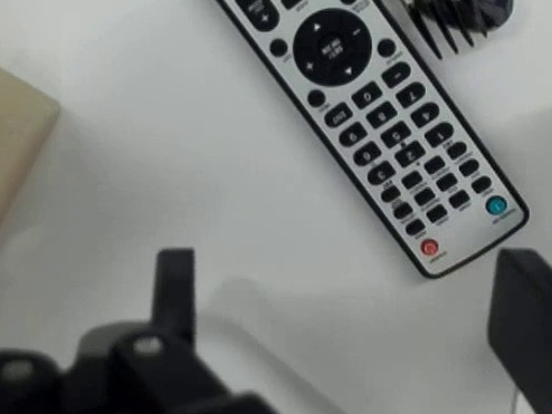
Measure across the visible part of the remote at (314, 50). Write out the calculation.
True size ≈ 4.8 cm
Opposite edges: (276, 79), (380, 3)
Apparent size = sqrt((380 - 276)^2 + (79 - 3)^2) = 129 px
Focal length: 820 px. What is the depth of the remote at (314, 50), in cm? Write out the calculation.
Depth = focal length * true size / apparent size = 820 * 4.8 / 129 = 30.5 cm
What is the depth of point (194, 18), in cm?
33.5
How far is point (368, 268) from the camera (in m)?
0.357
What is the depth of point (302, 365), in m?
0.374
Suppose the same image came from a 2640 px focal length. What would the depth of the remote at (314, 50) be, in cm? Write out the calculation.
Depth = focal length * true size / apparent size = 2640 * 4.8 / 129 = 98.2 cm
